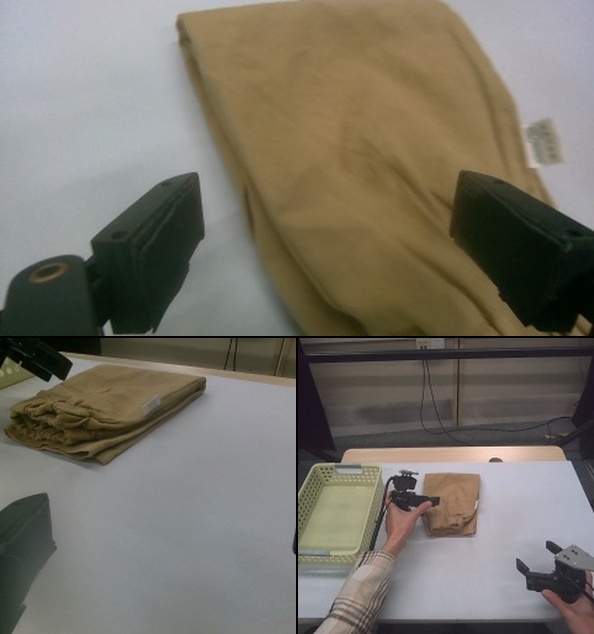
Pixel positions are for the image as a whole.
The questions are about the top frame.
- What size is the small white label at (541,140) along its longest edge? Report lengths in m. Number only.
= 0.024
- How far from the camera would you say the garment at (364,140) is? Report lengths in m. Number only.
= 0.146
